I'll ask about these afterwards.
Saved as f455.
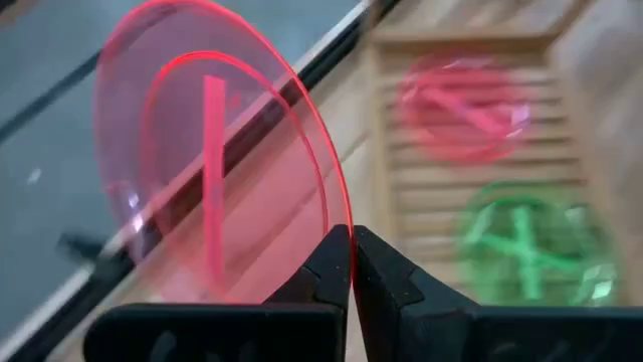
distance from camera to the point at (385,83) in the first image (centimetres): 42.4
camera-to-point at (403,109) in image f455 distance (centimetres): 40.7
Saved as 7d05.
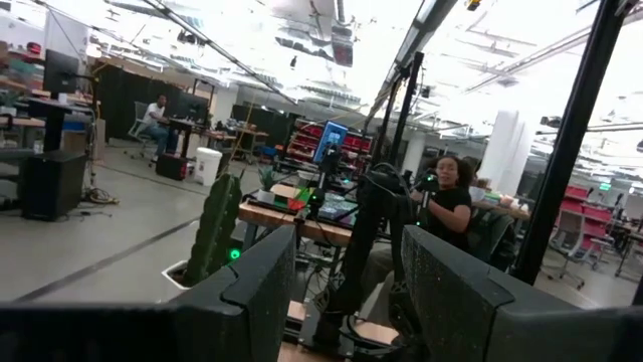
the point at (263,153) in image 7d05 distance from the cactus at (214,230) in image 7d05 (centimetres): 503.4
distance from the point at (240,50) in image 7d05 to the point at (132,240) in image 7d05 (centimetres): 367.1
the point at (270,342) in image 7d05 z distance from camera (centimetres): 7.5
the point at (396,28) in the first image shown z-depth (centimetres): 42.1
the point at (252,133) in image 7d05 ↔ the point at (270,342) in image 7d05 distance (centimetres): 566.9
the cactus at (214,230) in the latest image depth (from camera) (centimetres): 63.3
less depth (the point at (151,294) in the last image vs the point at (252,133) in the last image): point at (151,294) in the last image
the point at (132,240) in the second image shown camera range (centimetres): 308.2
